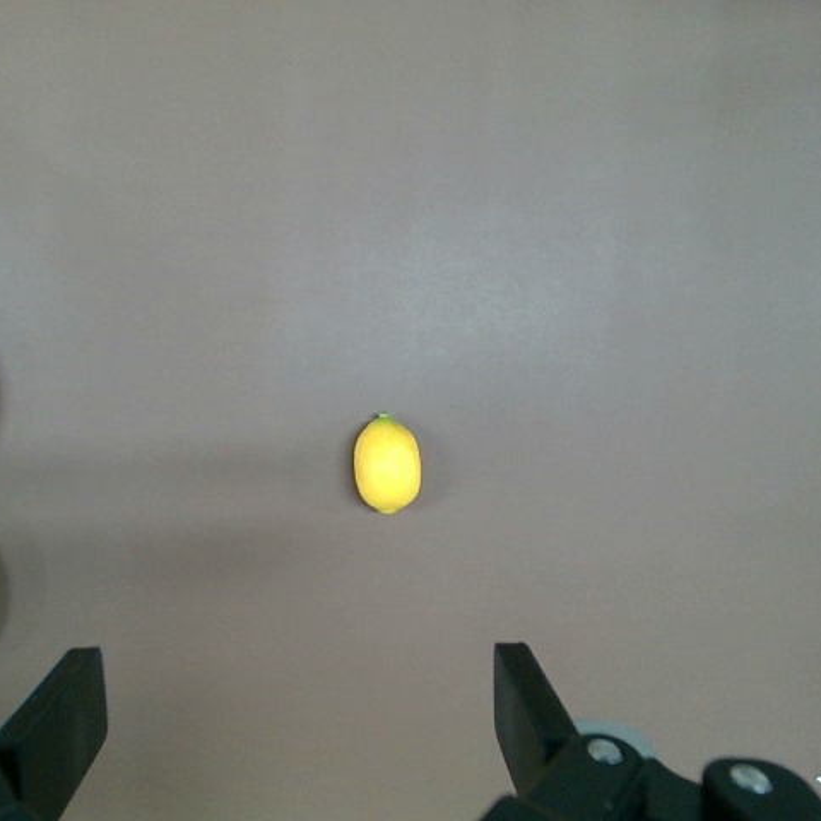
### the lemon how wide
About 2.3 inches.

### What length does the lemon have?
About 3.6 inches.

